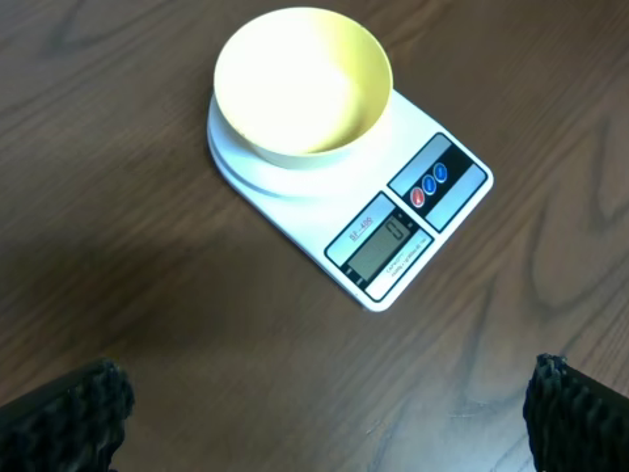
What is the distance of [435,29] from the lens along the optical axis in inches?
15.98

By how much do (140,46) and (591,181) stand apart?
16.55 inches

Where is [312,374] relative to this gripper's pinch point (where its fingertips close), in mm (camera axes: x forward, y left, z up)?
(206, 4, -64)

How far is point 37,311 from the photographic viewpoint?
0.318 m

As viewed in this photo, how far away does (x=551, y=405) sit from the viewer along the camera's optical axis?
0.085 metres

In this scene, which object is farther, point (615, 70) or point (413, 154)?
point (615, 70)

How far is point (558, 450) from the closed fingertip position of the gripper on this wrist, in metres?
0.048

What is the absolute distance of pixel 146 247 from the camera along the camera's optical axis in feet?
1.095

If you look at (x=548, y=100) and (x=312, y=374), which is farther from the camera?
(x=548, y=100)

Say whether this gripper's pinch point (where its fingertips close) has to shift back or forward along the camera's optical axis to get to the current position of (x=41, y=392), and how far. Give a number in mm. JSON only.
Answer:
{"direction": "back", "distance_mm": 22}

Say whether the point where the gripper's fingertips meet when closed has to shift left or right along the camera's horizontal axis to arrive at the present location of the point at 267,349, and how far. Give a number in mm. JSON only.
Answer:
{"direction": "left", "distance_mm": 36}

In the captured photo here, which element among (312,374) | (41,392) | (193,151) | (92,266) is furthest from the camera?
(193,151)

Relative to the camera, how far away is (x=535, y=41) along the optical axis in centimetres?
40.2

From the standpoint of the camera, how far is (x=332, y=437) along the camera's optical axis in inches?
11.35

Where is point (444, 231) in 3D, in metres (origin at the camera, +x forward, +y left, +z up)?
(0.322, -0.100, 0.003)

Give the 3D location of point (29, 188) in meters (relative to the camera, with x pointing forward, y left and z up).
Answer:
(0.351, 0.230, 0.039)

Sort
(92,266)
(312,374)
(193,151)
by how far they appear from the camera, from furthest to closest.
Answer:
(193,151) > (92,266) > (312,374)

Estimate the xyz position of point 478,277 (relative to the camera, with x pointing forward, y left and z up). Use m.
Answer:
(0.324, -0.128, -0.032)

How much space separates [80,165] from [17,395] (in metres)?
0.178

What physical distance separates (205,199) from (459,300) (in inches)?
8.44

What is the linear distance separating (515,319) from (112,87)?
390 mm

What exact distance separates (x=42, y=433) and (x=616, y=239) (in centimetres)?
39.4

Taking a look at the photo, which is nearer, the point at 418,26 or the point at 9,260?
the point at 9,260

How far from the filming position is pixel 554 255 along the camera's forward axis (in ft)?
1.083

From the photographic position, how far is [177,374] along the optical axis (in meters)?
0.302

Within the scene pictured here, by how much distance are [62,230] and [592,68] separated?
49.0 cm

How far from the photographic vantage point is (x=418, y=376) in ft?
0.986
